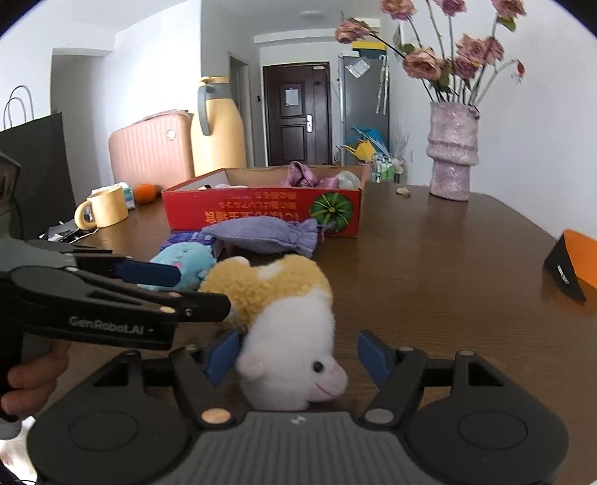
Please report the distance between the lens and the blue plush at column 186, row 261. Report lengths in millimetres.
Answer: Roughly 261 mm.
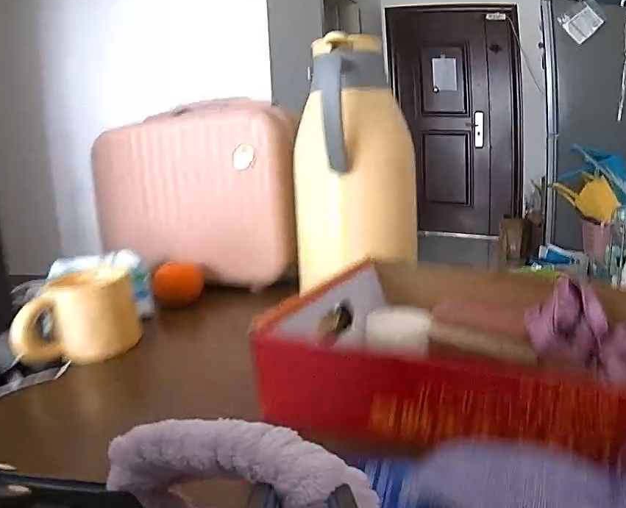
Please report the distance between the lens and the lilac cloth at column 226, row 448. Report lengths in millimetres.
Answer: Roughly 151 mm.
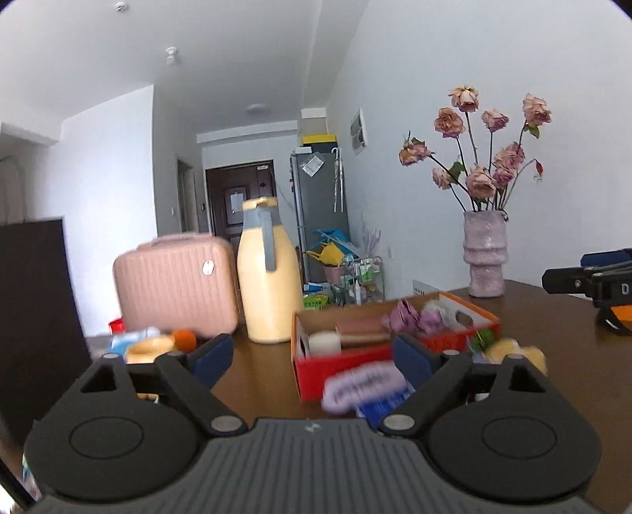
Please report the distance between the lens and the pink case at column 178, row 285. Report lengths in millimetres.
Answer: Roughly 626 mm.
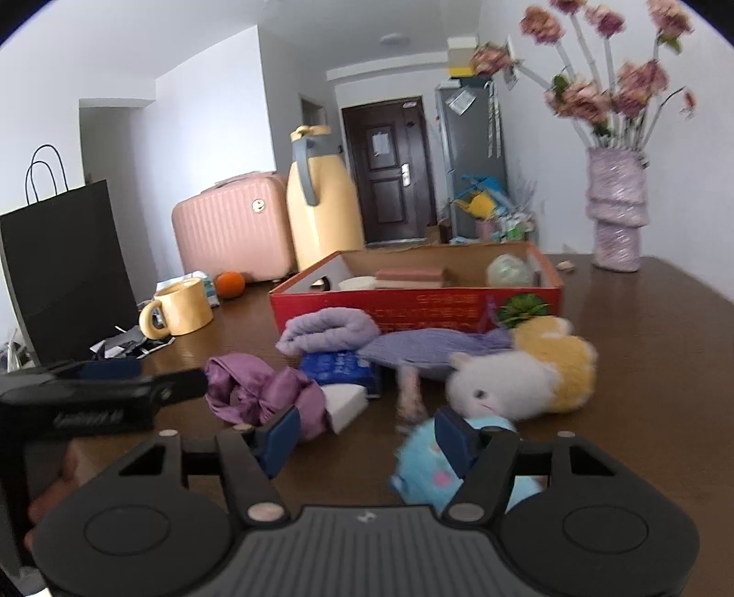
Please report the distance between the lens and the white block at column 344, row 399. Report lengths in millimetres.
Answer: Roughly 275 mm.
